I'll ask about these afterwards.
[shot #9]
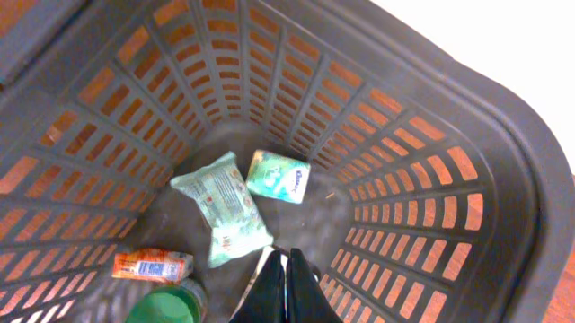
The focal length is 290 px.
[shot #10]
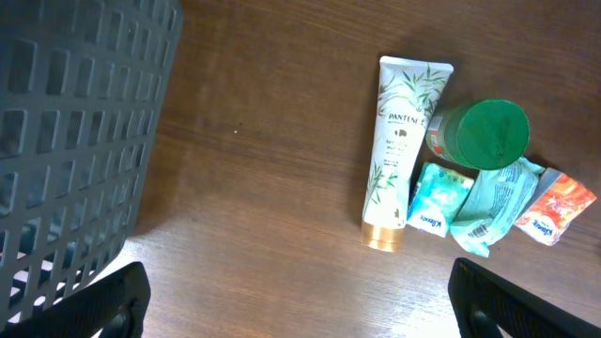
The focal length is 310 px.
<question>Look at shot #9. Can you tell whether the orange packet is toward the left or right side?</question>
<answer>left</answer>
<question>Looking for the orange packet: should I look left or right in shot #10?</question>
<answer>right</answer>
